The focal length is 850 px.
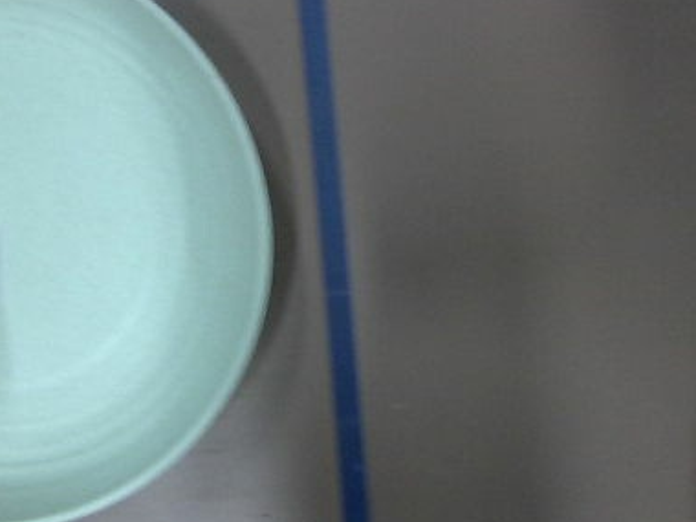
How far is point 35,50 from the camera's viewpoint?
11.81 inches

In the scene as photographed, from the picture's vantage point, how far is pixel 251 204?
0.956 ft

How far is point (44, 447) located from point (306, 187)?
5.21 inches

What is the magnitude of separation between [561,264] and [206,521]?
0.160m

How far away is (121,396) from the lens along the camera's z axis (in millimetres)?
308

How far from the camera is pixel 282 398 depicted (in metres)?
0.310

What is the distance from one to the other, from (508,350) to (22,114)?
0.192 meters

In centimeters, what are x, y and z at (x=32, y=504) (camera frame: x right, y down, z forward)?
(-10.9, 8.4, 29.9)

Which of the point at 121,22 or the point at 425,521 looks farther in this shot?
the point at 425,521

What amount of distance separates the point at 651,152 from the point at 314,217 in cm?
12.3

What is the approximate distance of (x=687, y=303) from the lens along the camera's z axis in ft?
0.994

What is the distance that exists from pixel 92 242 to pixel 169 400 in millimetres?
62

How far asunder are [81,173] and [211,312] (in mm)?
67

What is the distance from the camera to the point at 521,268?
0.304m

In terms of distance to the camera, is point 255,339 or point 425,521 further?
point 425,521

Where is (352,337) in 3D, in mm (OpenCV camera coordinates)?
(2, 28, 308)

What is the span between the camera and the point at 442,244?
1.000 feet

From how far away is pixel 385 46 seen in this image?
30.1cm

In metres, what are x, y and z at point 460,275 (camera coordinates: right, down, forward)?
(0.041, 0.005, 0.305)

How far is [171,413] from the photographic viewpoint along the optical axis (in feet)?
0.988
